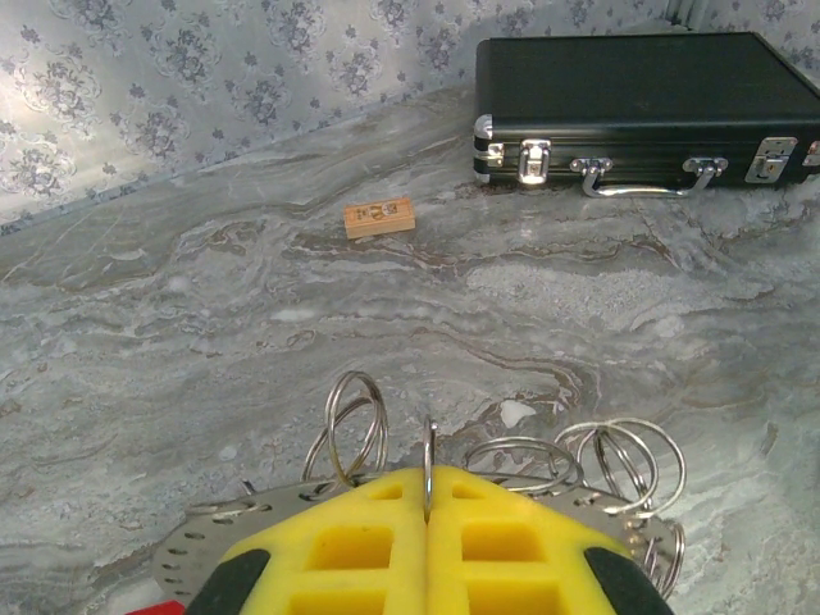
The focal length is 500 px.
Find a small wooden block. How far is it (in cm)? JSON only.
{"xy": [382, 217], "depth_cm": 43.4}
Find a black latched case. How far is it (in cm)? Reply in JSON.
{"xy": [659, 114], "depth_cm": 41.8}
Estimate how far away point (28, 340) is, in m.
0.382
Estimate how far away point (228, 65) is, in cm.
51.2
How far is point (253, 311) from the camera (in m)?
0.387
